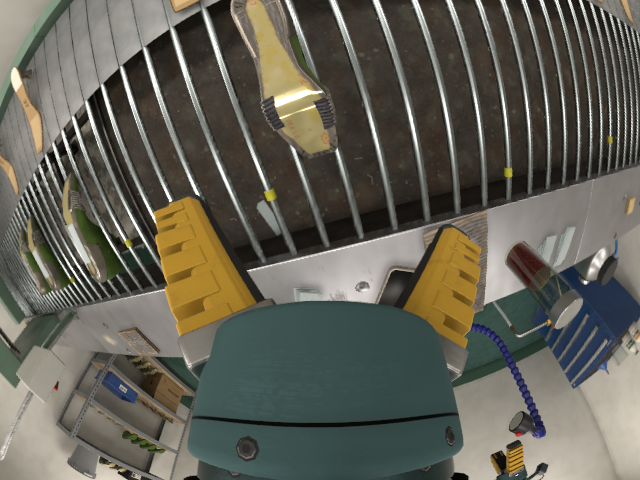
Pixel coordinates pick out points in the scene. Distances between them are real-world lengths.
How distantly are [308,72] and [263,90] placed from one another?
0.183ft

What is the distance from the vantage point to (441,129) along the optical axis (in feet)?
1.30

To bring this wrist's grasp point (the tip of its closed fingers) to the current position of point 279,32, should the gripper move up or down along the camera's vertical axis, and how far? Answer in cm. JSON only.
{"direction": "up", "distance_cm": 22.6}

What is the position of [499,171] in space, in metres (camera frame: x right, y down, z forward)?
(0.397, -0.151, 0.428)

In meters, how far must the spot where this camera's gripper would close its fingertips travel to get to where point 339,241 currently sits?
0.29

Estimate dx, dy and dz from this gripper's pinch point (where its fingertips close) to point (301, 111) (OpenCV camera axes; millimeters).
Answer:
(-23, -146, 141)

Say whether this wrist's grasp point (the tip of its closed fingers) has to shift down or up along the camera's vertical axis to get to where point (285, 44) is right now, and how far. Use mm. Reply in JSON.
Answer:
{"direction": "up", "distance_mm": 212}

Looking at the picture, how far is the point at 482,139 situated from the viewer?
30.5 centimetres

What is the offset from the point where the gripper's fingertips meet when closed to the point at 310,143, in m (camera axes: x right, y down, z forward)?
(-0.014, -0.121, 0.183)

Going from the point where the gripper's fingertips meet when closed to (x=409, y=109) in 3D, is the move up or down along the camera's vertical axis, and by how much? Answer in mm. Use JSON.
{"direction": "up", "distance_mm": 178}

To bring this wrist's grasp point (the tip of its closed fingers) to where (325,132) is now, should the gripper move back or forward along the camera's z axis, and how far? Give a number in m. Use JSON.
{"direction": "forward", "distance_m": 0.168}

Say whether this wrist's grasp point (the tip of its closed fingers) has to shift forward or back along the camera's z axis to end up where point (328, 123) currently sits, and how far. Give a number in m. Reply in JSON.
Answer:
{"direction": "forward", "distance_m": 0.156}

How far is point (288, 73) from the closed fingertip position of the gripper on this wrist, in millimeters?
217

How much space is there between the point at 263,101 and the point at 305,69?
6.1cm

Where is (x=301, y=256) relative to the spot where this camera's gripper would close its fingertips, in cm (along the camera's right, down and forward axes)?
(-3.2, 3.1, 28.5)

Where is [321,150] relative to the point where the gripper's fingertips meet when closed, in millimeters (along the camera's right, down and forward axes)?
(1, -116, 196)

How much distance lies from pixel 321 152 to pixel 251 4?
0.716 feet

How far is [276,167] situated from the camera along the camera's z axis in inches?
17.55

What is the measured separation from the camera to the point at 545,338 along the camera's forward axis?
1413 mm

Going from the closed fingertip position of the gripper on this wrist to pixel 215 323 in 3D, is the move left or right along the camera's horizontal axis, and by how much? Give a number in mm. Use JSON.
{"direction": "left", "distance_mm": 27}
